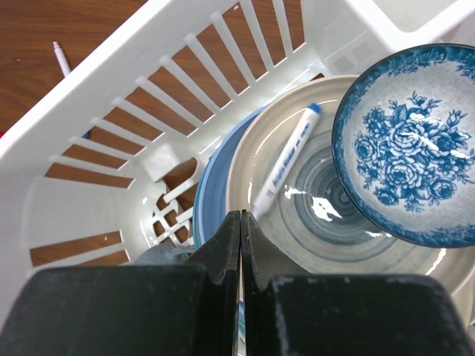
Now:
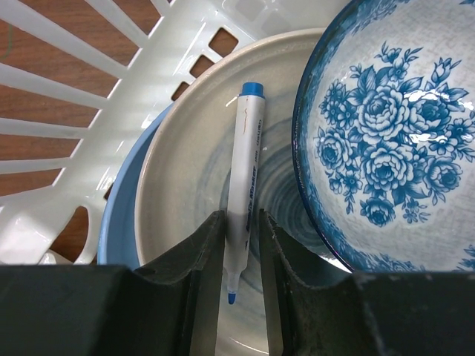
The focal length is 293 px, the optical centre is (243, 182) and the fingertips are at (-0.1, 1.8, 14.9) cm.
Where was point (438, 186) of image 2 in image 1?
[436, 195]
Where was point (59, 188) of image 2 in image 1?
[188, 140]
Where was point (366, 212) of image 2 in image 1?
[377, 194]
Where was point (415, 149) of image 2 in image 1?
[427, 167]
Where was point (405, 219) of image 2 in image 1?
[405, 207]
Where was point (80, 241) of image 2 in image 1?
[187, 178]
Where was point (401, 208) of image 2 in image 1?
[404, 201]
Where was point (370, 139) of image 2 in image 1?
[395, 151]
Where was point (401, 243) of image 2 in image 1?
[395, 217]
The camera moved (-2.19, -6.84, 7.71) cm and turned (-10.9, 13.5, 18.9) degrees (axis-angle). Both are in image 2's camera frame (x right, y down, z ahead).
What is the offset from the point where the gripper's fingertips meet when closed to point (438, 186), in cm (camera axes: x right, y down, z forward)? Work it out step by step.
Match in image 1: (436, 195)
Lens distortion: small
Without the rotation = (436, 195) rotated by (10.9, -13.5, -18.9) degrees = (339, 94)
Disparity in x = 339 - 438 = -99 px
Pixels from centre = 339 - 243 = 96 px
Depth = (focal length * move right - pixels from centre * move ahead) / disparity = (293 * (-2.19) - 96 * 7.71) / (-99) = (-641.67 - 740.16) / (-99) = -1381.83 / (-99) = 14.0 cm
Right of the camera ≈ 9.5 cm
Down from the camera ≈ 0.2 cm
Offset = (right, down, depth) - fingertips = (9.5, 0.2, 14.0) - (-0.1, 1.8, 14.9) = (9.6, -1.6, -0.9) cm
Is that point where the fingertips would close? no
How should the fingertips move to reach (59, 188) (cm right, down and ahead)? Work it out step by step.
Match in image 1: (188, 140)
Lens distortion: small
Without the rotation = (188, 140) rotated by (10.9, -13.5, -18.9) degrees = (86, 111)
Disparity in y = 111 - 188 = -77 px
Pixels from centre = 111 - 182 = -71 px
Depth = (focal length * move down - pixels from centre * move ahead) / disparity = (293 * (-6.84) - (-71) * 7.71) / (-77) = (-2004.12 - (-547.41)) / (-77) = -1456.71 / (-77) = 18.9 cm
Right of the camera ≈ -12.1 cm
Down from the camera ≈ 0.4 cm
Offset = (right, down, depth) - fingertips = (-12.1, 0.4, 18.9) - (-0.1, 1.8, 14.9) = (-12.0, -1.4, 4.0) cm
Is that point where the fingertips would close? no
